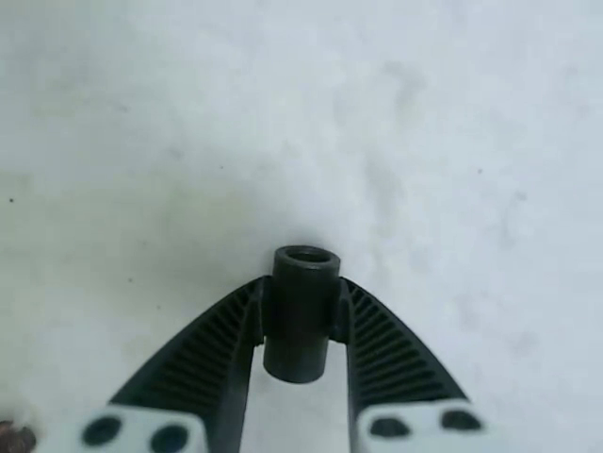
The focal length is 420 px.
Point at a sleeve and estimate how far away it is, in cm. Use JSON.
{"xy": [300, 330], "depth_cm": 11.9}
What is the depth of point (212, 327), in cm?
10.3
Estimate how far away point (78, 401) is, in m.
0.148
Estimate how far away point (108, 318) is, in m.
0.133
